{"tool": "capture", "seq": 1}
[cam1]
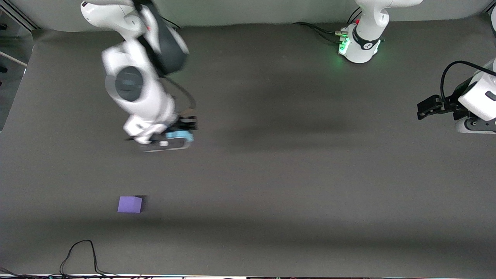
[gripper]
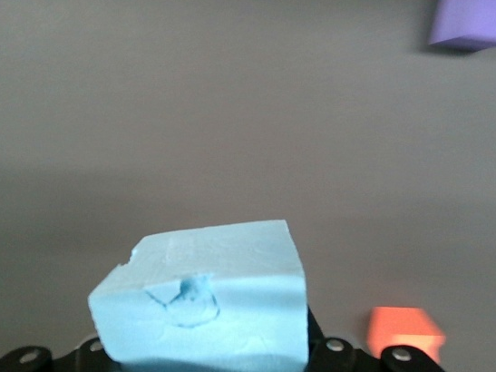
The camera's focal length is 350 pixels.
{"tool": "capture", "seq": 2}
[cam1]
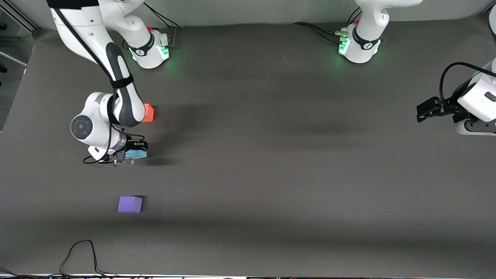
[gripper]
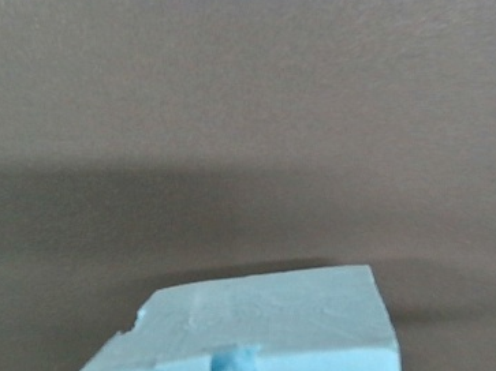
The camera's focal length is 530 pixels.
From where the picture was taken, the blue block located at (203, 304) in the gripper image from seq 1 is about 3.9 inches away.
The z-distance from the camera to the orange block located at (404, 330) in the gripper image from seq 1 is 18.1 inches.
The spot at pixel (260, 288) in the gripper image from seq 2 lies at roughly 5.5 inches from the camera.
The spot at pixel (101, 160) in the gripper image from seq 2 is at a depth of 7.1 inches.
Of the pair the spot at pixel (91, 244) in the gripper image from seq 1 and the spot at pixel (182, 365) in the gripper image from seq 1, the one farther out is the spot at pixel (91, 244) in the gripper image from seq 1.
